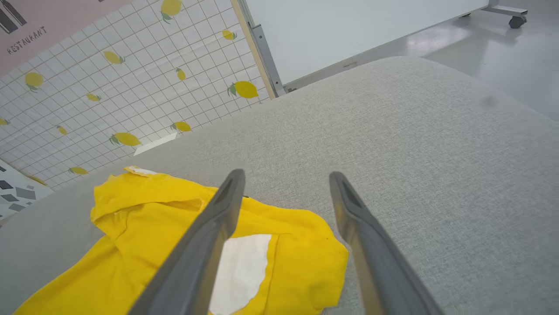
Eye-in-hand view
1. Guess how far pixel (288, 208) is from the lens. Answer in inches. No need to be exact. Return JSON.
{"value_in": 9}
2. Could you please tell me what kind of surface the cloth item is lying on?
It is lying on a plain grey surface.
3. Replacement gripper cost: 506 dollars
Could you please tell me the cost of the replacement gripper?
506 dollars
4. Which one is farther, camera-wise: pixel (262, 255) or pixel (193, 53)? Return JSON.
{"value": "pixel (193, 53)"}
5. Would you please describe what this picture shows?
A crumpled yellow and white cloth item lies on a grey surface beneath two dark gripper fingers, with a lemon-patterned grid panel in the background.
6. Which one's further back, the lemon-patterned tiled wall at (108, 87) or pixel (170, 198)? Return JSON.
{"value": "lemon-patterned tiled wall at (108, 87)"}
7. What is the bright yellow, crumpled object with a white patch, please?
A piece of fabric, possibly a garment
